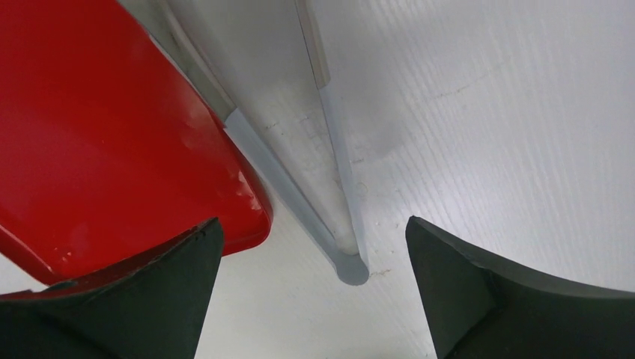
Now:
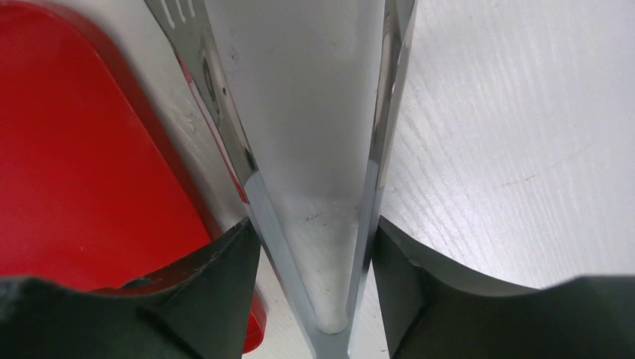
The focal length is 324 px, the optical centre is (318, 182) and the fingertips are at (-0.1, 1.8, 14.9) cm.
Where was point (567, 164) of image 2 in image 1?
[493, 75]
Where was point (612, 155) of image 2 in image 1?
[532, 67]
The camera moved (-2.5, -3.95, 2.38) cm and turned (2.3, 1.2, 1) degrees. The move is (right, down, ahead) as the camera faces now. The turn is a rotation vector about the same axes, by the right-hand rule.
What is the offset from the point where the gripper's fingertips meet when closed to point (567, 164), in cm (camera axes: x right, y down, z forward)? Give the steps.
Same point in image 1: (493, 75)
Lens distortion: small
Without the rotation = (493, 75) rotated by (-2.3, -1.2, -1) degrees = (481, 87)
Shift in x = 481 - 567 = -86 px
Pixels from centre = 481 - 318 = 163 px
Depth = (focal length * move right - pixels from centre * move ahead) / shift = (324 * (-2.5) - 163 * 2.38) / (-86) = (-810 - 387.94) / (-86) = -1197.94 / (-86) = 13.9 cm
Right of the camera = (x - centre x) * depth / focal length = (567 - 318) * 13.9 / 324 = 10.7 cm
Down from the camera = (y - centre y) * depth / focal length = (164 - 182) * 13.9 / 324 = -0.8 cm
From the fingertips = (right, down, depth) - fingertips = (10.7, -0.8, 13.9) - (-0.1, 1.8, 14.9) = (10.8, -2.6, -1.0) cm
Between the fingers? no
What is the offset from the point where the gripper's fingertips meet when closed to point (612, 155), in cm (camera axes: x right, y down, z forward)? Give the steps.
Same point in image 1: (532, 67)
Lens distortion: small
Without the rotation = (532, 67) rotated by (-2.3, -1.2, -1) degrees = (518, 79)
Shift in x = 518 - 612 = -94 px
Pixels from centre = 518 - 318 = 200 px
Depth = (focal length * move right - pixels from centre * move ahead) / shift = (324 * (-2.5) - 200 * 2.38) / (-94) = (-810 - 476) / (-94) = -1286 / (-94) = 13.7 cm
Right of the camera ≈ 12.6 cm
Down from the camera ≈ -1.2 cm
From the fingertips = (right, down, depth) - fingertips = (12.6, -1.2, 13.7) - (-0.1, 1.8, 14.9) = (12.7, -3.0, -1.2) cm
Between the fingers? no
